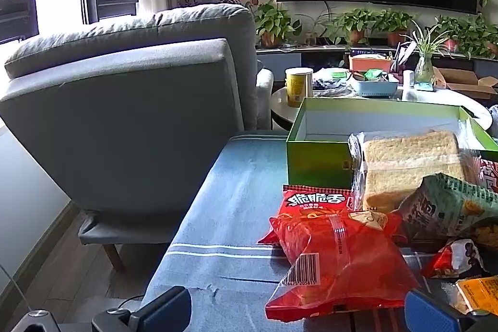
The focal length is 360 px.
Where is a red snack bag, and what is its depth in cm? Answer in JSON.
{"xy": [345, 259], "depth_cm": 25.6}
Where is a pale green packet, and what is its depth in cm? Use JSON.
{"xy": [446, 207], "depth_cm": 27.7}
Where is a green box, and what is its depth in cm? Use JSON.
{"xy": [318, 151], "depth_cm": 42.1}
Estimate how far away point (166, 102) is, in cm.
63.2
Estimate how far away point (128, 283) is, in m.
1.027
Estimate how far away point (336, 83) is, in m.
1.242
